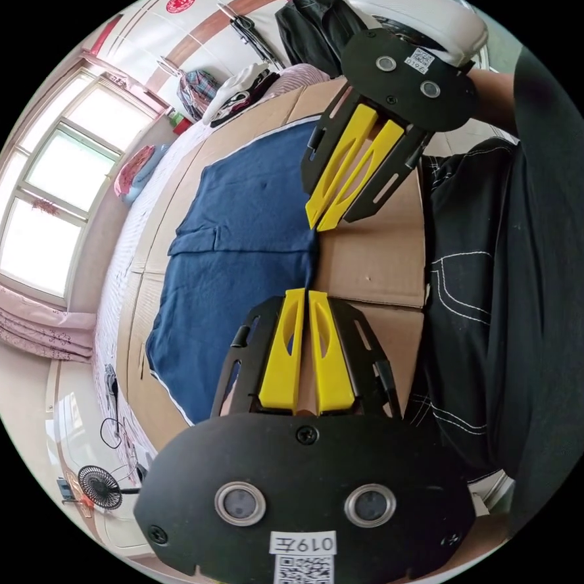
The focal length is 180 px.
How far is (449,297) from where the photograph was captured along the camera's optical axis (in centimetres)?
20.6

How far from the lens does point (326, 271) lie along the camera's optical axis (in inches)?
13.19

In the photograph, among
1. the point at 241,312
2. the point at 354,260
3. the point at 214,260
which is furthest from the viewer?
the point at 214,260

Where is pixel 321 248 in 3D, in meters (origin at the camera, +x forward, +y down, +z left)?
(0.349, -0.084, -0.056)

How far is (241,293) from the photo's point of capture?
1.288 ft

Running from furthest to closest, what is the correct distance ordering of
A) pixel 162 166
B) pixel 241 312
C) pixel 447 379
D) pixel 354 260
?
pixel 162 166 → pixel 241 312 → pixel 354 260 → pixel 447 379

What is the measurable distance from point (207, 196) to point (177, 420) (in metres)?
0.792

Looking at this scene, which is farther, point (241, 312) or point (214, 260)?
point (214, 260)

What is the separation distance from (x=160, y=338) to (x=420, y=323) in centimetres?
70.9

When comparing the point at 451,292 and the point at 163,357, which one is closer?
the point at 451,292

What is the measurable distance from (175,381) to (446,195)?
30.93 inches

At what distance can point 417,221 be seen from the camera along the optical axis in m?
0.274

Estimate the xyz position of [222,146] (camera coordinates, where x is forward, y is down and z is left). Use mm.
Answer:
(749, -746, 371)

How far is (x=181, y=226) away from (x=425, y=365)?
2.665 ft

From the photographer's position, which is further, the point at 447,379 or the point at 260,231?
the point at 260,231

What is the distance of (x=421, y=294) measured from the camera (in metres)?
0.252

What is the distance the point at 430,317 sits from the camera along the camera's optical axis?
0.779 feet

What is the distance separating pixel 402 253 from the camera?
0.278 metres

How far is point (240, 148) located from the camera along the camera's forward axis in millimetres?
555

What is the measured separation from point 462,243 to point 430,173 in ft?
0.672

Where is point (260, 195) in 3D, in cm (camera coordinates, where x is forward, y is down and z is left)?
(43.9, -24.9, 8.5)

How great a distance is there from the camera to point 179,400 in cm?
43.5

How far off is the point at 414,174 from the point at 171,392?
2.830ft
